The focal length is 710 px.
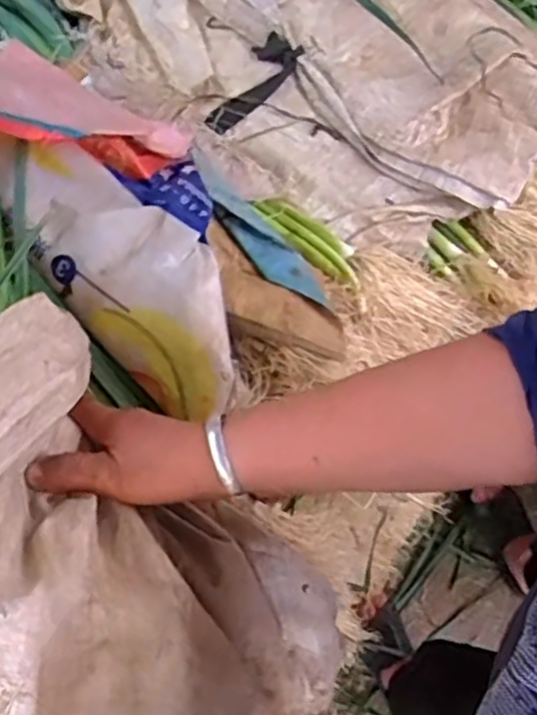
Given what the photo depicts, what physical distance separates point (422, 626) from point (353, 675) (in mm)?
165

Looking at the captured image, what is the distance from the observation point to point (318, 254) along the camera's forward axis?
64.5 centimetres

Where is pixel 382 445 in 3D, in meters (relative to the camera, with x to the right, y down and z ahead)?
(0.062, 0.048, 0.394)

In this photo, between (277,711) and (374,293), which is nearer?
(277,711)

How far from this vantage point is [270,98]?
27.29 inches

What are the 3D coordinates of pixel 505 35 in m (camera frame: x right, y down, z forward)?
(0.240, -0.328, 0.711)

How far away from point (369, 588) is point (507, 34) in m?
0.998

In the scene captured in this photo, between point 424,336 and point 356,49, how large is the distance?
300 mm

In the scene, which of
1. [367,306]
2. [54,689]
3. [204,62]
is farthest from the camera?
[204,62]

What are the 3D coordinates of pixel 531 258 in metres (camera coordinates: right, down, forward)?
(0.264, -0.101, 0.715)

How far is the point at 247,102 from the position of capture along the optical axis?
691 mm

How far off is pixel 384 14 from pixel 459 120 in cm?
13.5

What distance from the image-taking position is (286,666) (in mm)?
509

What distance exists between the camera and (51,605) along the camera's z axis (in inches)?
14.11

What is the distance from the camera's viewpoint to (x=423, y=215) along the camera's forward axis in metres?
0.684

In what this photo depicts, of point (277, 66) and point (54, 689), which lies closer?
point (54, 689)

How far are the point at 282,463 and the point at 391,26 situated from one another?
516mm

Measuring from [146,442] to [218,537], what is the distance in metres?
0.098

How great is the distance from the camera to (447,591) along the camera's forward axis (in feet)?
4.583

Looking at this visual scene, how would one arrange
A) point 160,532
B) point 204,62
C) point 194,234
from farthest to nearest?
1. point 204,62
2. point 194,234
3. point 160,532

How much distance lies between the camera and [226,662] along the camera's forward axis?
429 mm

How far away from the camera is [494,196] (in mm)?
673

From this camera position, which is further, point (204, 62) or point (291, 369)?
point (204, 62)
